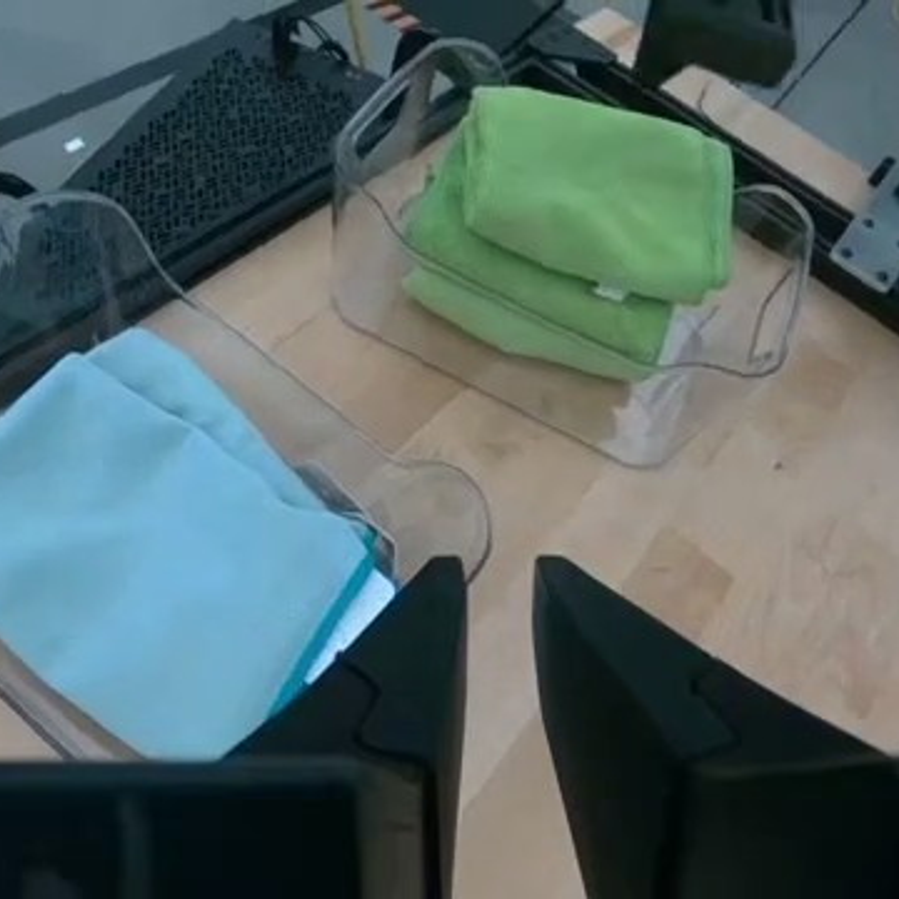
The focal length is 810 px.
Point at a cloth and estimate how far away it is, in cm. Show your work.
Pixel: (103, 535)
Edge pixels: (36, 674), (207, 430)
Size in the image = √((207 − 36)² + (674 − 430)²) = 298 px
Physical size ≈ 12.0 cm
Distance = focal length × physical size ÷ size in the image = 810 × 12.0 ÷ 298 = 32.6 cm
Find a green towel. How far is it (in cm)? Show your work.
Pixel: (598, 183)
Edge pixels: (467, 164), (729, 225)
Size in the image = √((729 − 467)² + (225 − 164)²) = 269 px
Physical size ≈ 15.7 cm
Distance = focal length × physical size ÷ size in the image = 810 × 15.7 ÷ 269 = 47.3 cm
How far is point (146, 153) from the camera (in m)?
0.942
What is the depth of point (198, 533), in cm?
33.2
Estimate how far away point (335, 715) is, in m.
0.064
